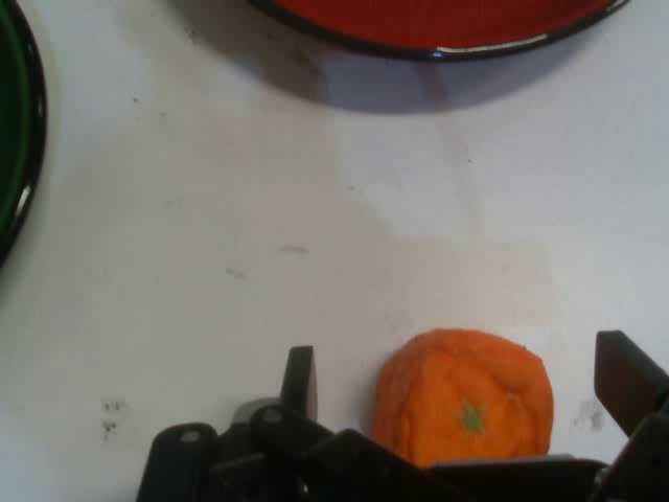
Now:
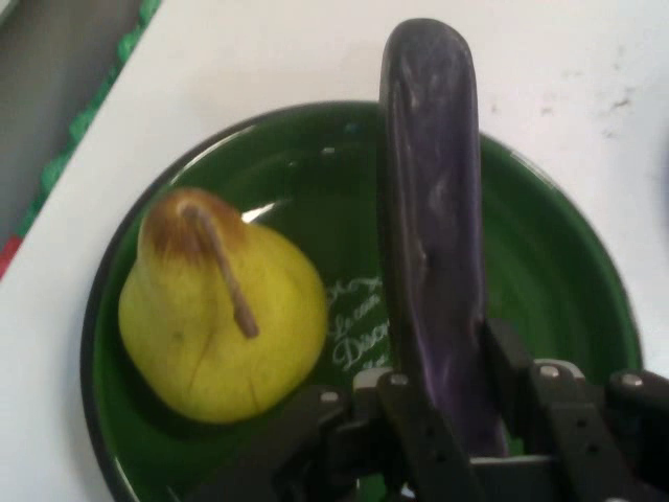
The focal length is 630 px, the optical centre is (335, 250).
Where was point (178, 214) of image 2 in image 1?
out of view
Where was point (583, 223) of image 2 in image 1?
out of view
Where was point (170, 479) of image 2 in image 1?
out of view
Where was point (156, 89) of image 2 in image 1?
out of view
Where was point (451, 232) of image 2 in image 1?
out of view
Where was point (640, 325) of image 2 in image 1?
[110, 60]
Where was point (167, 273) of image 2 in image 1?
out of view
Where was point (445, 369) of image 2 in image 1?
out of view
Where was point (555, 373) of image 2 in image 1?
out of view
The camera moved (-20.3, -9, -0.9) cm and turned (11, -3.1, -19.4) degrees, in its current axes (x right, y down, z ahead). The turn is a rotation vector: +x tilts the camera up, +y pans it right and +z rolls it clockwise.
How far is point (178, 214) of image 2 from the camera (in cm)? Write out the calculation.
In image 1: out of view, so can't triangulate
Depth ≈ 19.4 cm
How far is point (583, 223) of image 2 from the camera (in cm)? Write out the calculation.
In image 1: out of view, so can't triangulate
Depth ≈ 28.6 cm
